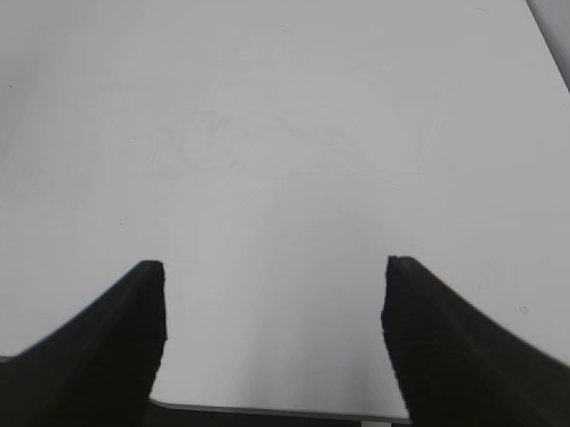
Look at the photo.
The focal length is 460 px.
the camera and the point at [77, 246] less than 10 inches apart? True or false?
False.
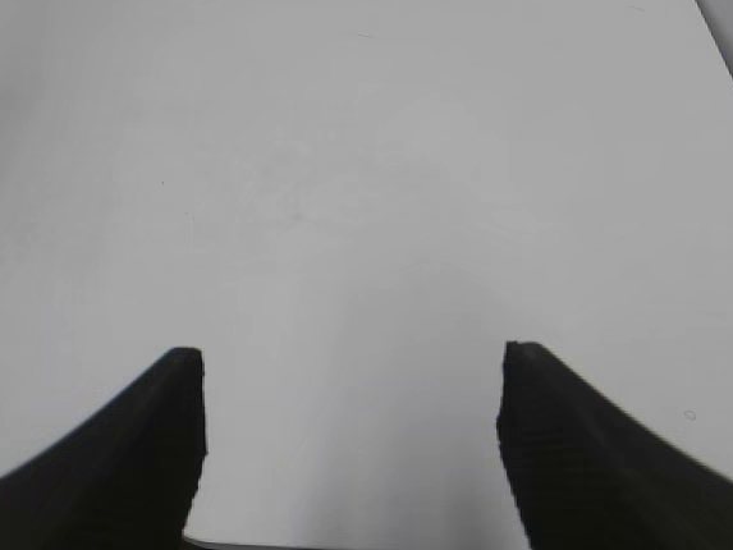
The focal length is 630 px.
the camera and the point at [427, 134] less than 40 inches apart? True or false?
True.
